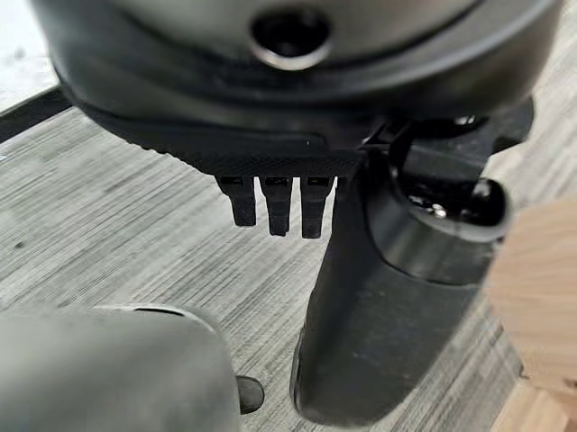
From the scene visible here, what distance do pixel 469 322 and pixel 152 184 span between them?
0.806 metres

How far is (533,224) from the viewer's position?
524 millimetres

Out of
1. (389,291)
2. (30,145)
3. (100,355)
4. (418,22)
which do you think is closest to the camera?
(418,22)

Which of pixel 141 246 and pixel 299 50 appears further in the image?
pixel 141 246

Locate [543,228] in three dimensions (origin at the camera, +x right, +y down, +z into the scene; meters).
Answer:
(0.451, 0.002, 0.512)

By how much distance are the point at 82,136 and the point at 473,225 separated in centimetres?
70.3

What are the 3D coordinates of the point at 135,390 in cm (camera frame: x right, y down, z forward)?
(-9.5, 9.4, 15.7)

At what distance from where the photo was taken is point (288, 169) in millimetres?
88

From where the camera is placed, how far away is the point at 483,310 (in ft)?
2.320

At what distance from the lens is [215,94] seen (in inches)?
1.89

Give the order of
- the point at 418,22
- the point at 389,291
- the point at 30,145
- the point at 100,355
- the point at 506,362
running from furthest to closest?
the point at 506,362 > the point at 30,145 > the point at 100,355 > the point at 389,291 > the point at 418,22

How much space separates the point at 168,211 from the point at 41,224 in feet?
0.698

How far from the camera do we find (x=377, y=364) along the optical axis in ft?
0.244

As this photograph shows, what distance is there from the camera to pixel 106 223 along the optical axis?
0.525m

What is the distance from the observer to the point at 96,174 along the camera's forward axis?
1.769ft

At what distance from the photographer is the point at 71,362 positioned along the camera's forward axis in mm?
143

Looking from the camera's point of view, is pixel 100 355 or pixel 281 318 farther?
pixel 281 318

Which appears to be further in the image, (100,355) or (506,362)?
(506,362)

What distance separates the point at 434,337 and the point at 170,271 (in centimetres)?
55.2

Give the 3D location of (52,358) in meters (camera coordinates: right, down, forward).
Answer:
(-0.127, 0.067, 0.139)

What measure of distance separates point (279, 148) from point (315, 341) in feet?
0.183

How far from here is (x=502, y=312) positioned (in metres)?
0.674

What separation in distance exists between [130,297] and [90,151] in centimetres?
30.0
